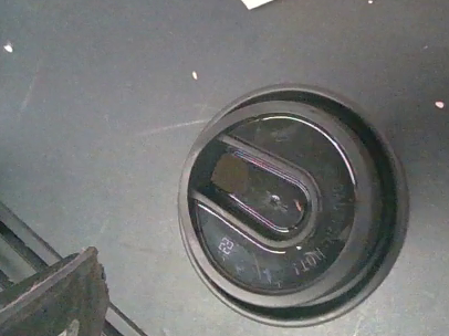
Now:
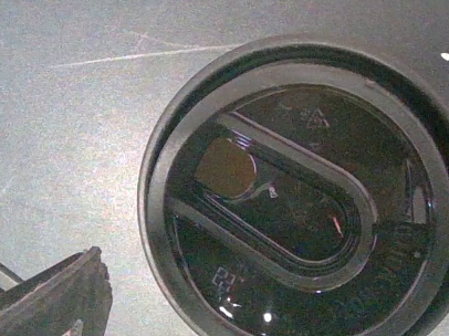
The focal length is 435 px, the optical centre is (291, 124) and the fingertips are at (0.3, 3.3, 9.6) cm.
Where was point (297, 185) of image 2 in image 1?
[273, 180]
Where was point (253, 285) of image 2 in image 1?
[245, 249]
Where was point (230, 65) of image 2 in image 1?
[234, 107]
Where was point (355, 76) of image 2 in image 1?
[305, 106]
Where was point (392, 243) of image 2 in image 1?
[332, 215]
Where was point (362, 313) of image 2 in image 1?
[315, 265]
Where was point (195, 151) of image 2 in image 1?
[209, 161]
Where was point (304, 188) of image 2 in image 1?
[278, 182]
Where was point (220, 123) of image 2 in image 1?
[223, 141]
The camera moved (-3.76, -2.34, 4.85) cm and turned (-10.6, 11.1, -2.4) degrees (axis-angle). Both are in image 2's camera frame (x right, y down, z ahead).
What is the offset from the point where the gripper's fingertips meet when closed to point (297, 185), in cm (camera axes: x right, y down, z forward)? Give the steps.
In image 1: (273, 180)
Lens distortion: small
Corrected for the turn = (273, 180) rotated by (10.6, -11.1, 2.4) degrees = (186, 97)
Shift in x = 186 − 297 = -111 px
Pixels from centre = 186 − 291 = -105 px
Depth = (focal length × move right − pixels from centre × move ahead) ÷ shift = (435 × (-3.76) − (-105) × 4.85) ÷ (-111) = (-1635.6 − (-509.25)) ÷ (-111) = -1126.35 ÷ (-111) = 10.1 cm
Right of the camera = (x − centre x) × depth ÷ focal length = (297 − 291) × 10.1 ÷ 435 = 0.1 cm
Down from the camera = (y − centre y) × depth ÷ focal length = (185 − 124) × 10.1 ÷ 435 = 1.4 cm
From the fingertips = (right, down, depth) − fingertips = (0.1, 1.4, 10.1) − (0.3, 3.3, 9.6) = (-0.2, -1.9, 0.5) cm
Between the fingers? maybe
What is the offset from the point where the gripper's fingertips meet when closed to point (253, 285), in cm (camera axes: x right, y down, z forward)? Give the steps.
In image 1: (245, 249)
Lens distortion: small
Corrected for the turn = (245, 249) rotated by (10.6, -11.1, 2.4) degrees = (156, 165)
Shift in y = 165 − 285 = -120 px
Pixels from centre = 165 − 124 = 41 px
Depth = (focal length × move down − pixels from centre × move ahead) ÷ shift = (435 × (-2.34) − 41 × 4.85) ÷ (-120) = (-1017.9 − 198.85) ÷ (-120) = -1216.75 ÷ (-120) = 10.1 cm
Right of the camera = (x − centre x) × depth ÷ focal length = (253 − 291) × 10.1 ÷ 435 = -0.9 cm
Down from the camera = (y − centre y) × depth ÷ focal length = (285 − 124) × 10.1 ÷ 435 = 3.7 cm
From the fingertips = (right, down, depth) − fingertips = (-0.9, 3.7, 10.1) − (0.3, 3.3, 9.6) = (-1.2, 0.4, 0.5) cm
Between the fingers? yes
